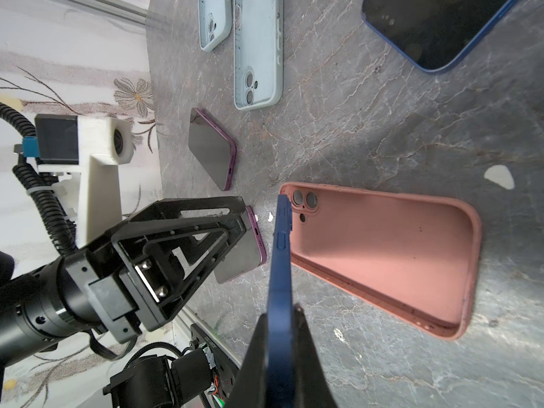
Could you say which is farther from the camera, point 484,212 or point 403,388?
point 403,388

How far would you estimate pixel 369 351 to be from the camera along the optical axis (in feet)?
0.578

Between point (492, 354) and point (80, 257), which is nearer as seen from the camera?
point (492, 354)

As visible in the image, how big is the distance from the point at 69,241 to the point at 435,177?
0.785 feet

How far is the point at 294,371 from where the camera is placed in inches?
2.62

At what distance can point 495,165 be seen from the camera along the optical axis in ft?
0.351

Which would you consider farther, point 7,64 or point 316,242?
point 7,64

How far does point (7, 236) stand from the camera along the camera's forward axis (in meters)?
0.519

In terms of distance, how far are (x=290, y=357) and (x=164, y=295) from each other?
0.124 metres

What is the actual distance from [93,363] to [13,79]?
0.637 metres

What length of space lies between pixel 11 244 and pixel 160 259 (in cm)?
60.0

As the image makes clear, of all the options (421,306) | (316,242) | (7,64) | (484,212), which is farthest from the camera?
(7,64)

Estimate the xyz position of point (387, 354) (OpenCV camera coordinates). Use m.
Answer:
(0.083, 0.100, 0.165)

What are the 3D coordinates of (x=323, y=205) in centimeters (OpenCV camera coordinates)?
(4.4, 0.0, 19.5)

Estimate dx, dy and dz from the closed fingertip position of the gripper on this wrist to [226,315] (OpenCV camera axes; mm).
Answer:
(-77, 123, 292)

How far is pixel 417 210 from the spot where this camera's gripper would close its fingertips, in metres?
0.104

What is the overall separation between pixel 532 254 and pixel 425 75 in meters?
0.099

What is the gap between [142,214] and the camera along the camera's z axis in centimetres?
19.7

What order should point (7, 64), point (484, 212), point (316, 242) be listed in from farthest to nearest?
point (7, 64), point (316, 242), point (484, 212)

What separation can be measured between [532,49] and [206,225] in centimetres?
19.4

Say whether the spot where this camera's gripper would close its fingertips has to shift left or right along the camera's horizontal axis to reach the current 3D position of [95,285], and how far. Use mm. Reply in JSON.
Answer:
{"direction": "left", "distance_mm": 113}

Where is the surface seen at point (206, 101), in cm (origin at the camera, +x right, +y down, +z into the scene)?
(-10.2, -15.3, 36.3)

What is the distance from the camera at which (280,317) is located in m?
0.077

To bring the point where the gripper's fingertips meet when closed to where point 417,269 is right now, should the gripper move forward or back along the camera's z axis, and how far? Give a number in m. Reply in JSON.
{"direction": "forward", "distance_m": 0.044}

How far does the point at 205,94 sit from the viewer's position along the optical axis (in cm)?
36.3

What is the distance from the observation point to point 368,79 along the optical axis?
0.152m

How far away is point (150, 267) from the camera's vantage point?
0.160 metres
